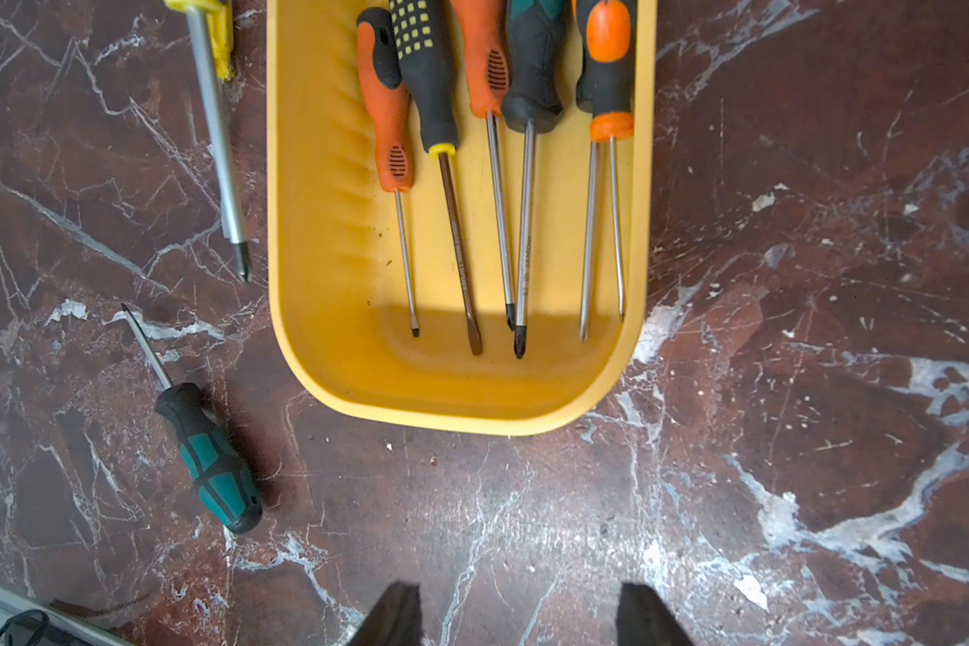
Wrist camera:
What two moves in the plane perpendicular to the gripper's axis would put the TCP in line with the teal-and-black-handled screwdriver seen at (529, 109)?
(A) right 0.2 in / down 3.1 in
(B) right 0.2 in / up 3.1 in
B

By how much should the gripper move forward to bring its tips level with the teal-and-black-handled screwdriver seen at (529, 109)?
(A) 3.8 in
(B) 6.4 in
B

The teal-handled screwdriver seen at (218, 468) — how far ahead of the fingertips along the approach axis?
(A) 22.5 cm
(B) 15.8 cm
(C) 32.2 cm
B

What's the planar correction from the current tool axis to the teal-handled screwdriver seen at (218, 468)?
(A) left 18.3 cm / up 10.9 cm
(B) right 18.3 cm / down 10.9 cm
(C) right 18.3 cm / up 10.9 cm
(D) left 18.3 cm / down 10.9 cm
D

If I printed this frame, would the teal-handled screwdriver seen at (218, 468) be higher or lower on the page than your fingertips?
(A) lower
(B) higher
B

